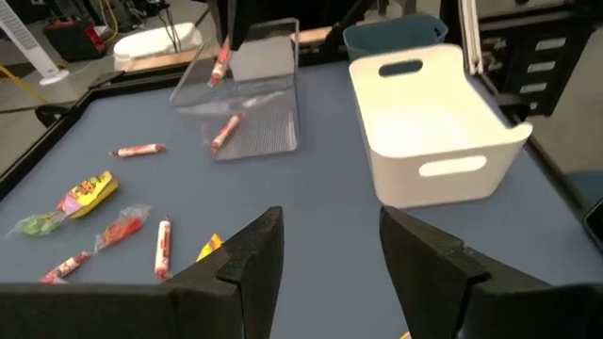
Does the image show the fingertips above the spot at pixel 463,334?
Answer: Yes.
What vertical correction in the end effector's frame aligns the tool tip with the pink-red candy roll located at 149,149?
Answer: Down by 7.0 cm.
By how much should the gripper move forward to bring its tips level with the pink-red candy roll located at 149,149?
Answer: 35.3 cm.
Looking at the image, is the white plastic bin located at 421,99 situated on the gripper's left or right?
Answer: Right.
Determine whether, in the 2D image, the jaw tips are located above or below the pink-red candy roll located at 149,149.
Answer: Below.
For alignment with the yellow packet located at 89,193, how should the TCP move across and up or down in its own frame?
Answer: Left by 29.5 cm, then down by 10.7 cm.
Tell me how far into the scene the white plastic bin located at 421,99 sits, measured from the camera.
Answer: 41.7 cm.
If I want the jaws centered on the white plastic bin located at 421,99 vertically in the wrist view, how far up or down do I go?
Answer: Up by 0.7 cm.
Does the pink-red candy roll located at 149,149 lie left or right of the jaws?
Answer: Left.
